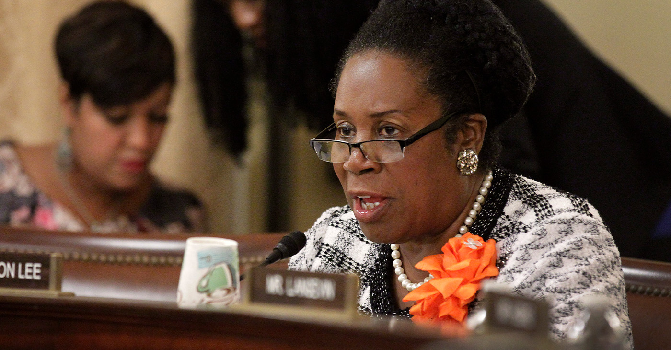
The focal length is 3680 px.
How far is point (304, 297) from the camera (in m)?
3.465
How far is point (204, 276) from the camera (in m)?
3.591
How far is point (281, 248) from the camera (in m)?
3.693
